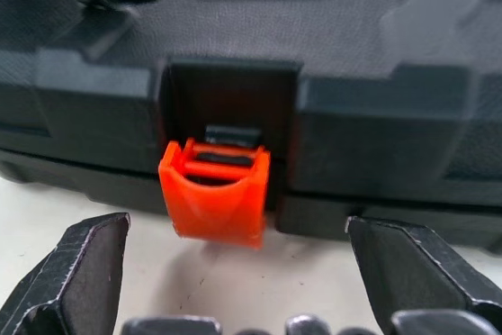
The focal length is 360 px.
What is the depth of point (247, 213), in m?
0.092
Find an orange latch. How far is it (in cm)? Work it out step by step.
Location: (215, 190)
Edges: (161, 185), (265, 198)
Apparent span = √((265 − 161)² + (198 − 185)²) = 105 px
Real span ≈ 2.6 cm
Distance from the camera = focal length × real span ÷ apparent span = 360 × 2.6 ÷ 105 = 8.9 cm
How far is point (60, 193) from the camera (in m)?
0.154
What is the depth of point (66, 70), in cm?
9.6
